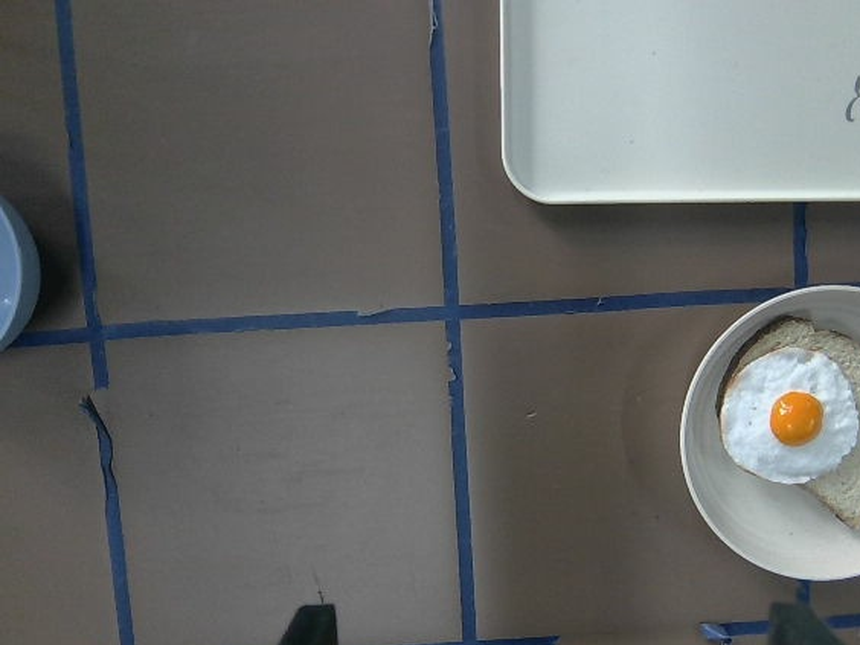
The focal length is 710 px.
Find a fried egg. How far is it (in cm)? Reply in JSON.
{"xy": [787, 420], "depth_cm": 45.8}
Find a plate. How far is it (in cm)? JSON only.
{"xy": [770, 522], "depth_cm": 49.5}
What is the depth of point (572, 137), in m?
0.472
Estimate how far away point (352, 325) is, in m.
0.482
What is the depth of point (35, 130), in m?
0.465
